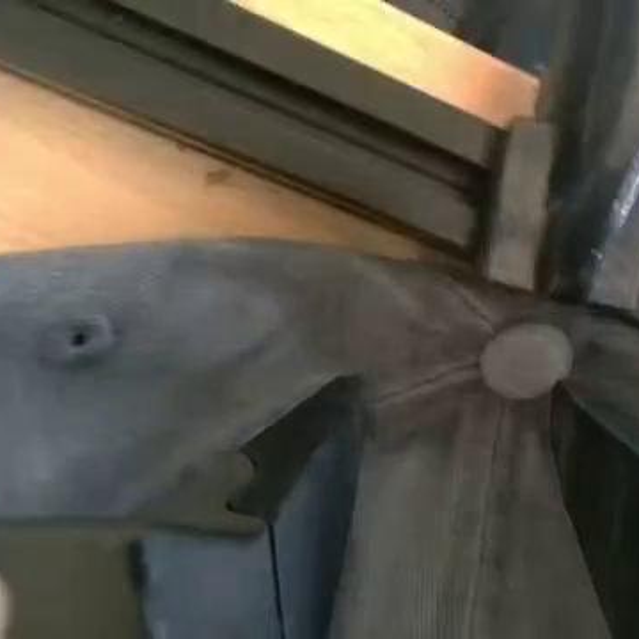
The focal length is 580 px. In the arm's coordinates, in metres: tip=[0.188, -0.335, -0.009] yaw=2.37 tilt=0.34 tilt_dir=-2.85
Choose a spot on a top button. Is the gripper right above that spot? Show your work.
Top button: pixel (524, 357)
Spot straight below the gripper: (453, 408)
Offset right in the picture ≈ 0.015 m
Offset up in the picture ≈ 0.009 m
Picture right, in the arm's axes = (cos(yaw), sin(yaw)) = (cos(2.37), sin(2.37)) = (-0.717, 0.697)
Picture up, in the arm's axes = (-sin(yaw), cos(yaw)) = (-0.697, -0.717)
Move = offset right × picture right + offset up × picture up = 0.015 × (-0.717, 0.697) + 0.009 × (-0.697, -0.717) = (-0.017, 0.004) m
Target = tip + move = (0.188, -0.335) + (-0.017, 0.004) = (0.171, -0.331) m
Distance to move = √((-0.017)² + 0.004²) = 0.017 m
Lined up (within 0.02 m)? 0.017 < 0.02, so yes
